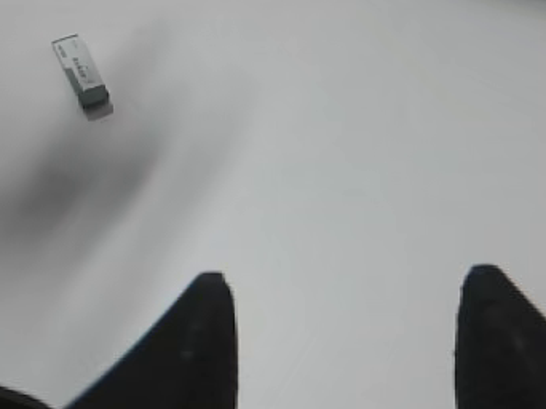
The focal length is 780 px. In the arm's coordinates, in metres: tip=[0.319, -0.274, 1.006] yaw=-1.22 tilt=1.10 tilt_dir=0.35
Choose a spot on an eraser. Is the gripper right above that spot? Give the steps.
Eraser: pixel (82, 75)
Going straight down, the gripper lands: below the picture
Gap right in the picture ≈ -0.141 m
Gap up in the picture ≈ 0.252 m
Picture right, in the arm's axes = (cos(yaw), sin(yaw)) = (cos(-1.22), sin(-1.22)) = (0.344, -0.939)
Picture up, in the arm's axes = (-sin(yaw), cos(yaw)) = (0.939, 0.344)
Move = gap right × picture right + gap up × picture up = -0.141 × (0.344, -0.939) + 0.252 × (0.939, 0.344) = (0.188, 0.219) m
New position = tip + move = (0.319, -0.274) + (0.188, 0.219) = (0.507, -0.055) m
Distance to move = √(0.188² + 0.219²) = 0.289 m
Lined up (within 0.02 m)? 0.289 ≥ 0.02, so no
